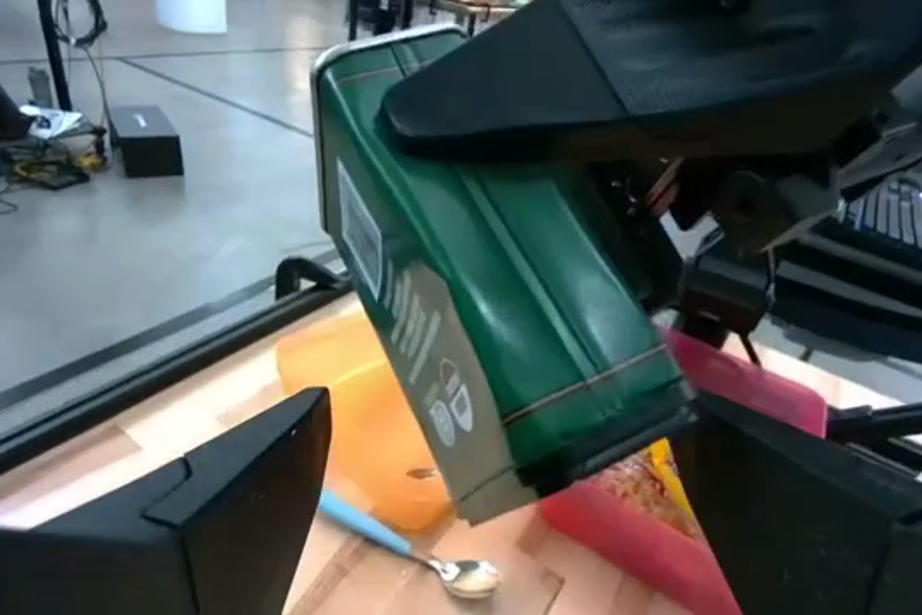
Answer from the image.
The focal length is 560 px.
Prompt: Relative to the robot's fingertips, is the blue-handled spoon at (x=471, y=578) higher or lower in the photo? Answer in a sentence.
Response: The blue-handled spoon at (x=471, y=578) is lower in the photo.

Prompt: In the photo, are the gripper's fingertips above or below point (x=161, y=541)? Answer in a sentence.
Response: In the photo, the gripper's fingertips are above point (x=161, y=541).

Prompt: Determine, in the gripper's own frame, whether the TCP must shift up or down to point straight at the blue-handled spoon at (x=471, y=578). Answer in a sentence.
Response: In the gripper's own frame, pointing straight at the blue-handled spoon at (x=471, y=578) requires the gripper to move down.

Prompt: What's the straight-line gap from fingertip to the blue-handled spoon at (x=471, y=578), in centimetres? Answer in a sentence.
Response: The Euclidean distance from the gripper fingertips to the blue-handled spoon at (x=471, y=578) is 30.9 cm.

